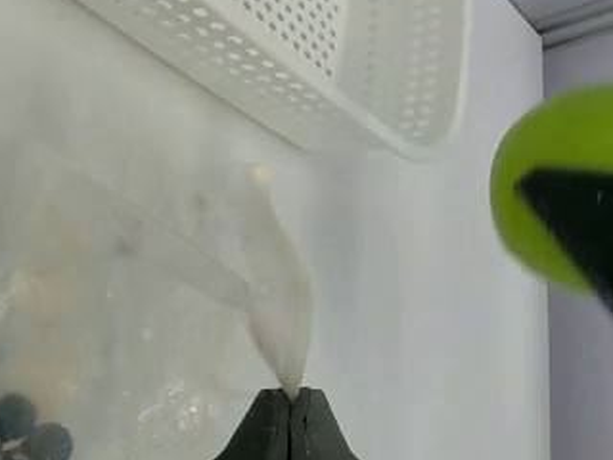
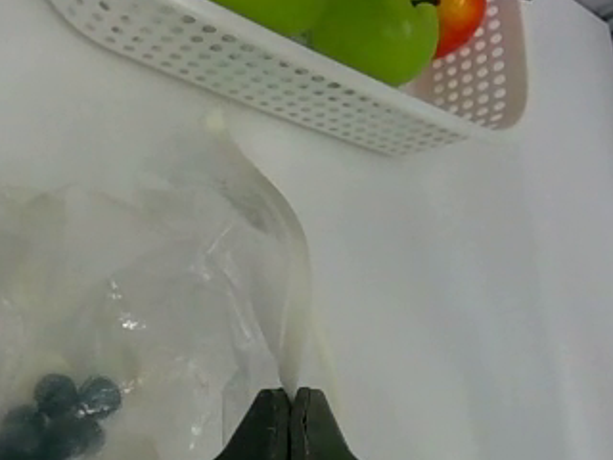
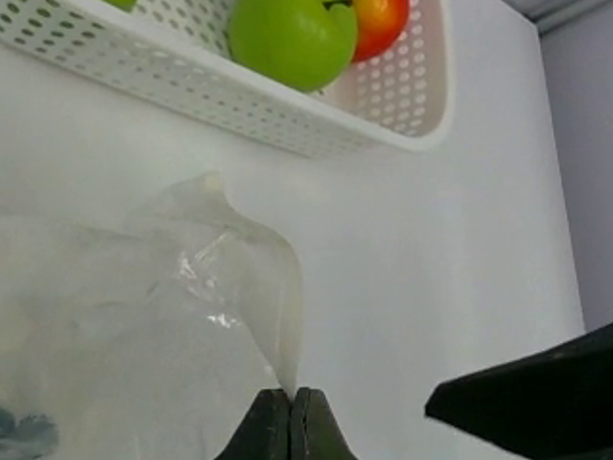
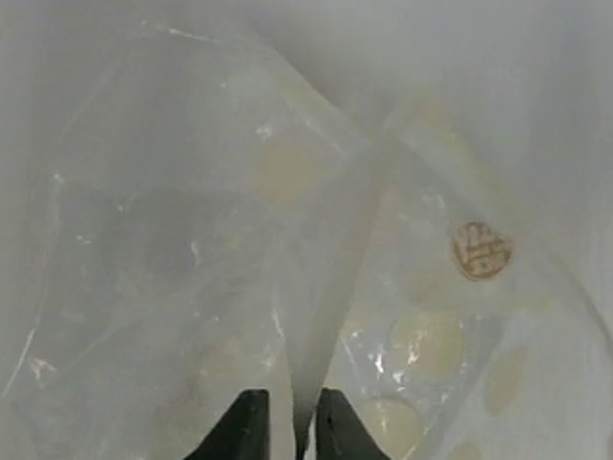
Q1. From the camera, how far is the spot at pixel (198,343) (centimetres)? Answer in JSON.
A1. {"answer_cm": 32.7}

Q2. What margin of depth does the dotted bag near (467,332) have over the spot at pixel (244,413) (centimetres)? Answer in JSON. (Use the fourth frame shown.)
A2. {"answer_cm": 17.6}

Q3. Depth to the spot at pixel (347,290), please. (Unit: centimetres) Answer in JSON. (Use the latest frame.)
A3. {"answer_cm": 31.2}

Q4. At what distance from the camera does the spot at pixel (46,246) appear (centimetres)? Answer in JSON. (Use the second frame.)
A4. {"answer_cm": 33.6}

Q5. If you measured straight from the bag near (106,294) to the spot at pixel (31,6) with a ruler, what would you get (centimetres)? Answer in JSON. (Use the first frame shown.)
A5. {"answer_cm": 13.9}

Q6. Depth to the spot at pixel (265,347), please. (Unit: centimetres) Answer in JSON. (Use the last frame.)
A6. {"answer_cm": 32.0}

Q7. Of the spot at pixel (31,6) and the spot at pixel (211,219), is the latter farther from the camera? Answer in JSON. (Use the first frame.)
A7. {"answer": true}

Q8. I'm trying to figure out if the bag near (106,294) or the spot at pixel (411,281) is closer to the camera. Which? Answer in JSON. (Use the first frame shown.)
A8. {"answer": "bag near (106,294)"}

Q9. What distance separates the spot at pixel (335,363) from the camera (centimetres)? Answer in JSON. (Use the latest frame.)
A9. {"answer_cm": 31.1}

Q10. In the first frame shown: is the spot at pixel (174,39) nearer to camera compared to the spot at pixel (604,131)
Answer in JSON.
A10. {"answer": false}

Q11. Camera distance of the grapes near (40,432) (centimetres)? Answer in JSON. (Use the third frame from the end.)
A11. {"answer_cm": 29.7}

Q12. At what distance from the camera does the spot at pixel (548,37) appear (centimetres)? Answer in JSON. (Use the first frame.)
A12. {"answer_cm": 91.2}

